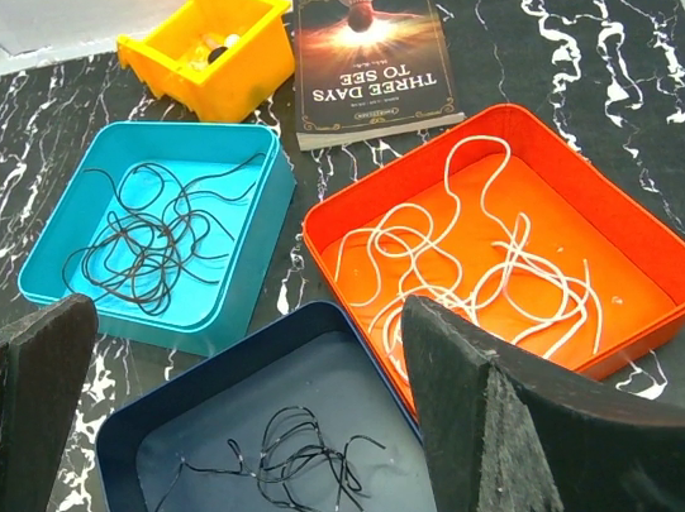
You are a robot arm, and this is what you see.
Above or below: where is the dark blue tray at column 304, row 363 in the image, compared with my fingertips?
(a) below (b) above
(a)
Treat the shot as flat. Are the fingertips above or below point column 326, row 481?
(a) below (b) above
(b)
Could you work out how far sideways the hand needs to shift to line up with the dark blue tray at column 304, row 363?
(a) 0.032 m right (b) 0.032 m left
(a)
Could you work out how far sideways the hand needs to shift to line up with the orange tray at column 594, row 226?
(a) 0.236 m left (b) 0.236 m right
(b)
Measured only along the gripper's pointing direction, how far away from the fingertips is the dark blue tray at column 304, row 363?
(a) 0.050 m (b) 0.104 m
(b)
